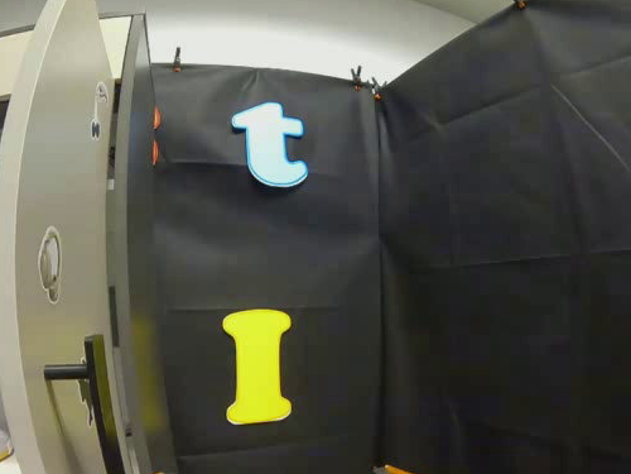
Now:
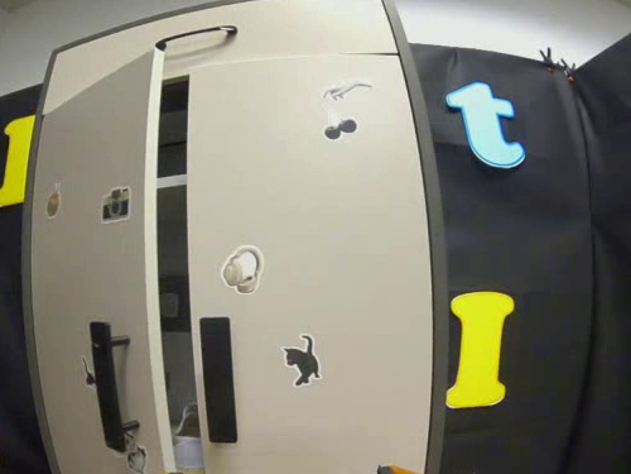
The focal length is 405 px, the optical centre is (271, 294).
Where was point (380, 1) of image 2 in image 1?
[128, 27]
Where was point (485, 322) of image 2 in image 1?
[261, 339]
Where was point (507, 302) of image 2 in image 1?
[284, 319]
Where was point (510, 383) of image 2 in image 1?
[295, 398]
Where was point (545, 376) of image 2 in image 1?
[333, 389]
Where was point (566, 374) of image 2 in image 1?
[358, 386]
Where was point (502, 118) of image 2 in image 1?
[289, 137]
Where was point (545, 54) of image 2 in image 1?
[355, 73]
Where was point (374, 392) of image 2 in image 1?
hidden
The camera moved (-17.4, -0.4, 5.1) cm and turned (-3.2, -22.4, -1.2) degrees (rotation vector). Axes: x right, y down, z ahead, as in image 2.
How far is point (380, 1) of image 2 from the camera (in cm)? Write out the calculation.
Match in image 1: (128, 27)
Lens distortion: too large to triangulate
Depth by eye ≈ 41.4 cm
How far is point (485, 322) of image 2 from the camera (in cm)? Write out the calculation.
Match in image 1: (261, 339)
Lens distortion: too large to triangulate
Depth by eye ≈ 93.0 cm
